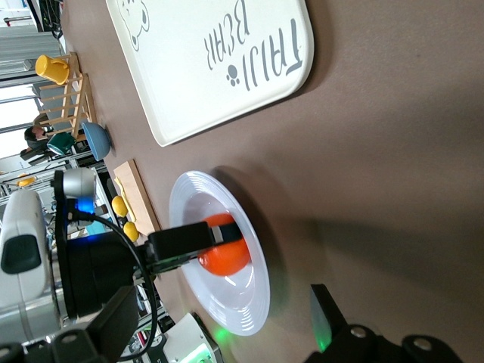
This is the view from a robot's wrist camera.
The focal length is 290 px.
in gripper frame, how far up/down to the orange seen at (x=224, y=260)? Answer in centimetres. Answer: 5.0cm down
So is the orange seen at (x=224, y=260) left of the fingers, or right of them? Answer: left
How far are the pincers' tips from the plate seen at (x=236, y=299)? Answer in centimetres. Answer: ~27.0cm
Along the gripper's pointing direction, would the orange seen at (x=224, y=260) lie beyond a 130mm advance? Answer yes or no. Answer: yes
